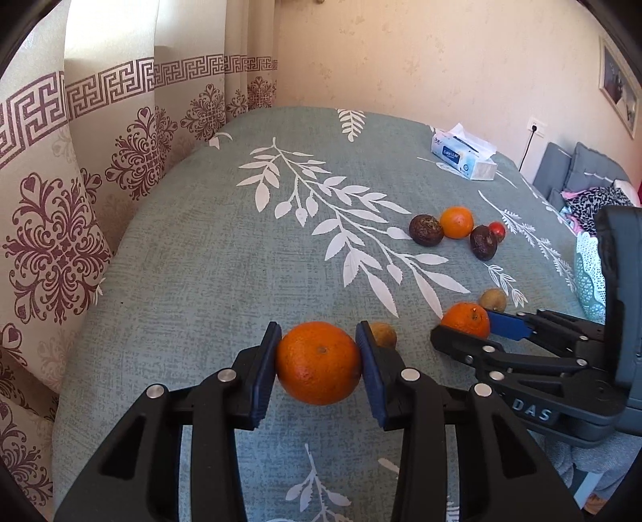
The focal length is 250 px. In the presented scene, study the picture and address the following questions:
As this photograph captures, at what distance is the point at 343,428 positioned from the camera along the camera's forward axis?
0.397 feet

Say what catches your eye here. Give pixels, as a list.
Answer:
- pale lattice basket (590, 277)

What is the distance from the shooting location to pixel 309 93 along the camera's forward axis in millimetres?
938

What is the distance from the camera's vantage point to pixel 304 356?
0.094 m

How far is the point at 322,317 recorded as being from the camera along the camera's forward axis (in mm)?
174

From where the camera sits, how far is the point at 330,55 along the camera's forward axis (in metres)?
0.802

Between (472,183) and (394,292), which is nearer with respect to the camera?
(394,292)

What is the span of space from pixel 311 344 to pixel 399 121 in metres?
0.590

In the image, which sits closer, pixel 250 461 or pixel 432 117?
pixel 250 461

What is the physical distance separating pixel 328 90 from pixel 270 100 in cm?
41.8

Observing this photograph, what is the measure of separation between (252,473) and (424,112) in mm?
1356

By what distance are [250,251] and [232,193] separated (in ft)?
0.305

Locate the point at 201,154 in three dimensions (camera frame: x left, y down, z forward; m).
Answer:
(0.180, -0.171, 0.324)

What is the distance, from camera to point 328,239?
0.762 feet

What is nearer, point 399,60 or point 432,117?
point 399,60

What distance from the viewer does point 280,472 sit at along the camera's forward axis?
100 mm

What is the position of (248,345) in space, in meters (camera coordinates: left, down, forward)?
(0.046, 0.052, 0.151)

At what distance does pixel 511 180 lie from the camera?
0.434 metres
